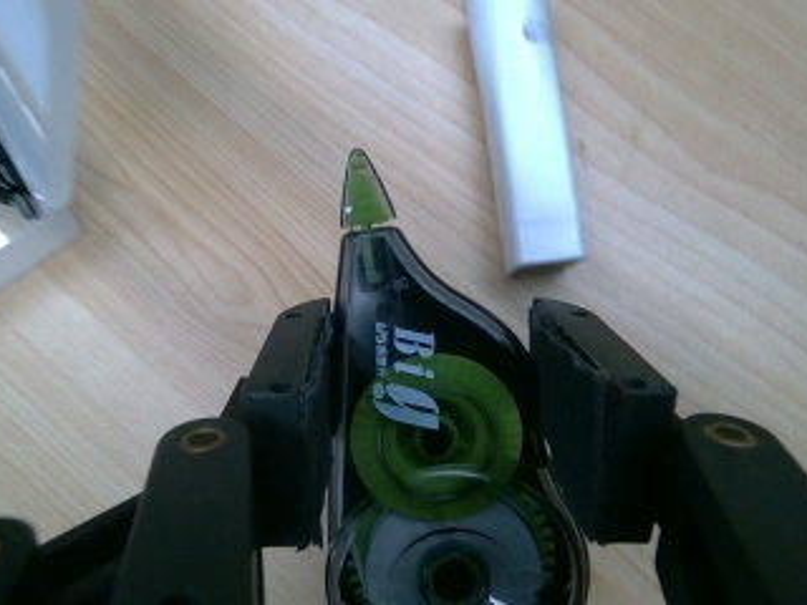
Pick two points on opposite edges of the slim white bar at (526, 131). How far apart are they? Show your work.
Actual span ≈ 2.1 cm
Edge pixels: (488, 137), (562, 126)
Span in pixels = √((562 - 488)² + (137 - 126)²) = 75 px
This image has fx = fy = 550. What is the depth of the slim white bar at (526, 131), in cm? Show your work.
Distance from the camera = focal length · actual span / span in pixels = 550 · 2.1 / 75 = 15.4 cm
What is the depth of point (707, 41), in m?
0.18
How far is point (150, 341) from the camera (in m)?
0.17
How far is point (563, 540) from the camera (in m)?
0.09
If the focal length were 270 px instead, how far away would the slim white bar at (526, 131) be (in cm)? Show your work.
Distance from the camera = focal length · actual span / span in pixels = 270 · 2.1 / 75 = 7.6 cm
